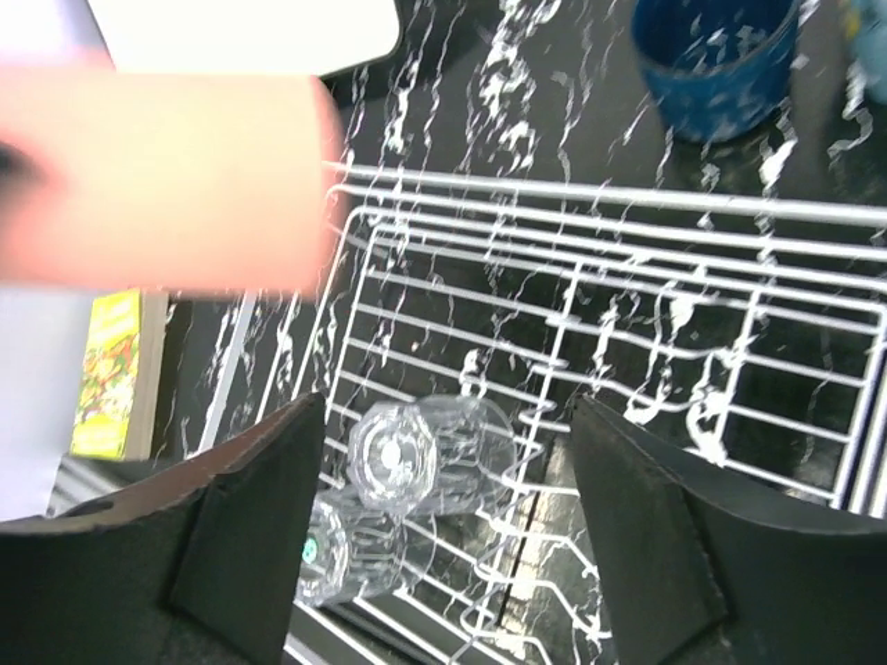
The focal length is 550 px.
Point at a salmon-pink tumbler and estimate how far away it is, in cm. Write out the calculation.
Pixel: (186, 183)
Endpoints: (163, 287), (173, 75)
Span in the image = sqrt((173 - 163)**2 + (287 - 75)**2) = 212 px
True span ~ 6.7 cm
Depth = focal length * true span / span in the image = 550 * 6.7 / 212 = 17.4 cm
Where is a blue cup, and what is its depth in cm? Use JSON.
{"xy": [735, 63], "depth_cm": 28.6}
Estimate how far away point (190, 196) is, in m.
0.165
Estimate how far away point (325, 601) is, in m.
0.336
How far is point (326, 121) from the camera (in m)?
0.182
